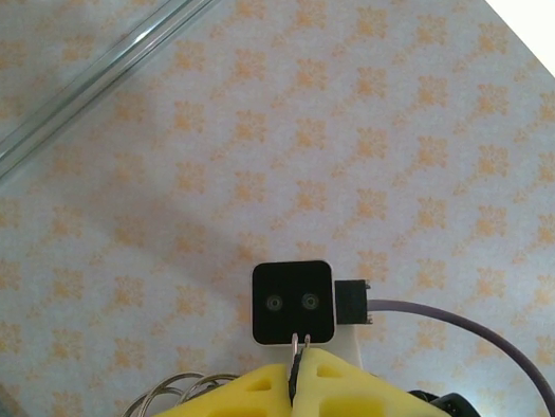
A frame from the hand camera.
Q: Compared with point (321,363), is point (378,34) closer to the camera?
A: No.
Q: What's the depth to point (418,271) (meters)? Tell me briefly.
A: Looking through the camera, point (418,271) is about 0.636 m away.
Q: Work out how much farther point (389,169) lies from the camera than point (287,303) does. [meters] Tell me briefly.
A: Measured from the camera, point (389,169) sits behind point (287,303) by 0.434 m.
